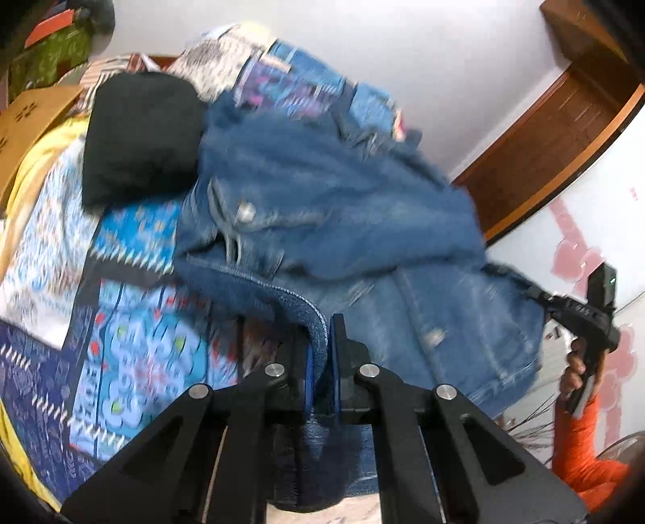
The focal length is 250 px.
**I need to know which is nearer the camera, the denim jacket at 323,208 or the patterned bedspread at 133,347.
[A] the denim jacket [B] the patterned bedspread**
B

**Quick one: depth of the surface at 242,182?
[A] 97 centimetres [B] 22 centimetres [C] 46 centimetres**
B

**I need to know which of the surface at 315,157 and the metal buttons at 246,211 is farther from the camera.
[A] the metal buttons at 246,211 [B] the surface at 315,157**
B

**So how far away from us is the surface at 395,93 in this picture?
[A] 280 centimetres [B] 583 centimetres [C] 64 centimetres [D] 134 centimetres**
D

